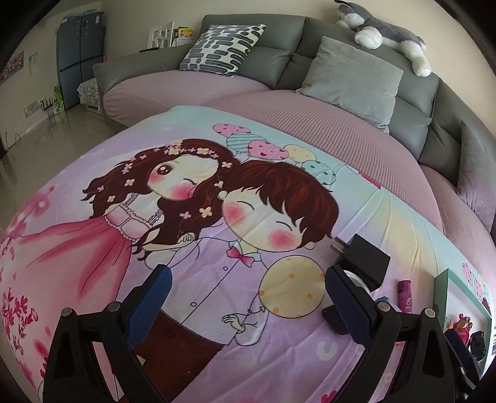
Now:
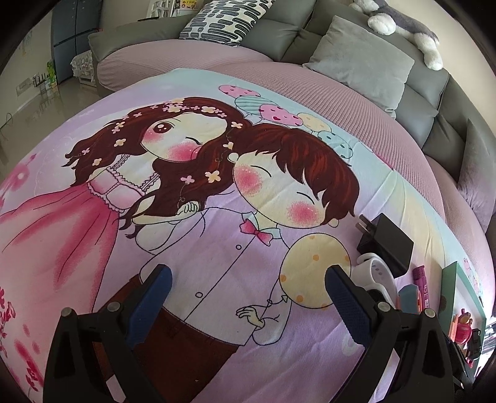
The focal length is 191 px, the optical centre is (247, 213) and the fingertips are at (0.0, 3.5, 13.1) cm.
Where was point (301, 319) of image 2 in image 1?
[277, 326]
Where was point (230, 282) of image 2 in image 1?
[218, 295]
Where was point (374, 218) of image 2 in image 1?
[350, 239]
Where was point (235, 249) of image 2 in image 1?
[223, 270]
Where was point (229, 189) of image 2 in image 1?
[219, 222]
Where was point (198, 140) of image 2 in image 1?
[194, 181]
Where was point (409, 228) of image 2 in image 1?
[392, 243]
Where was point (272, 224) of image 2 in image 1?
[254, 249]
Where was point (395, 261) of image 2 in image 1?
[369, 277]
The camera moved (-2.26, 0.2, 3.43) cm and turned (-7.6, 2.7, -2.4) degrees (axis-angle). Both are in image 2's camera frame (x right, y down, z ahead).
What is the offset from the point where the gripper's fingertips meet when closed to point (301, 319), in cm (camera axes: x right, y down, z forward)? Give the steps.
Match in image 1: (277, 326)
Lens distortion: too large to triangulate
Estimated depth: about 11.2 cm
Right of the camera: about 3.7 cm
Down from the camera: about 7.2 cm
Offset = (right, down, depth) - fingertips = (3.7, 7.2, 11.2) - (0.0, 3.5, 13.1) = (3.7, 3.7, -1.9) cm
Is that point where the fingertips would close? no
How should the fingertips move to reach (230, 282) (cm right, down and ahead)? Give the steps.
Match in image 1: (218, 295)
Lens distortion: too large to triangulate
Estimated depth: about 11.8 cm
Right of the camera: about -1.1 cm
Down from the camera: about 4.5 cm
Offset = (right, down, depth) - fingertips = (-1.1, 4.5, 11.8) - (0.0, 3.5, 13.1) = (-1.1, 1.0, -1.3) cm
Is that point where the fingertips would close? yes
